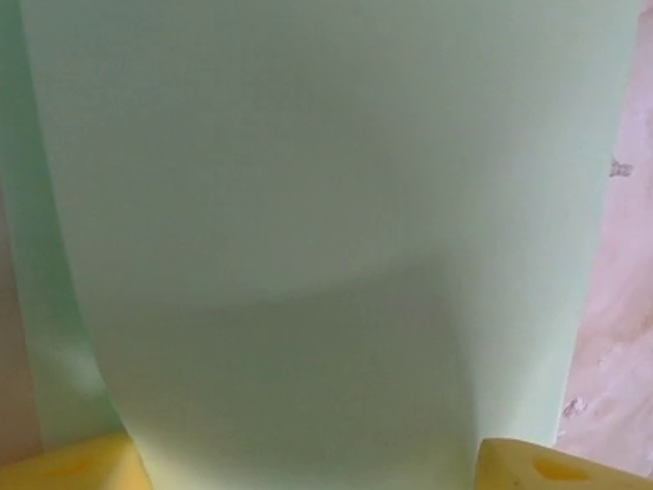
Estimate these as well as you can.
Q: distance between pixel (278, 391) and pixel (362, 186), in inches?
The distance is about 1.3 in.

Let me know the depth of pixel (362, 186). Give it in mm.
Maybe 92 mm.

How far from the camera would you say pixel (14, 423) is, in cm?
I'd say 8.1 cm.

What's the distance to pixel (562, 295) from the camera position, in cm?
13.8 cm or so.

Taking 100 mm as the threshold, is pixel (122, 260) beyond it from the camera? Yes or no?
No.

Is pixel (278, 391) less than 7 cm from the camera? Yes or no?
No.

